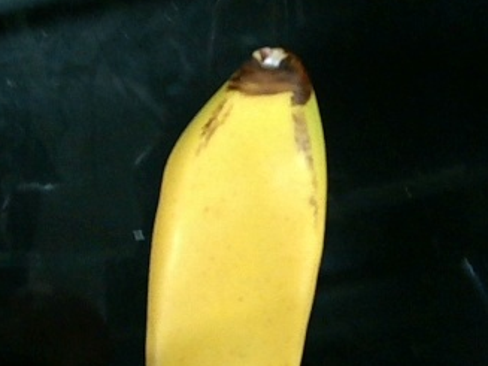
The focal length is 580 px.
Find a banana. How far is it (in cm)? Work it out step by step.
Location: (239, 215)
Edges: (150, 282), (312, 295)
Size in the image = √((312 − 150)² + (295 − 282)²) = 163 px
Real size ≈ 3.6 cm
Depth = focal length × real size / size in the image = 580 × 3.6 / 163 = 12.8 cm
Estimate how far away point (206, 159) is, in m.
0.122
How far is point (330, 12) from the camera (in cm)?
20.4
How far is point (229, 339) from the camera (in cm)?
12.7
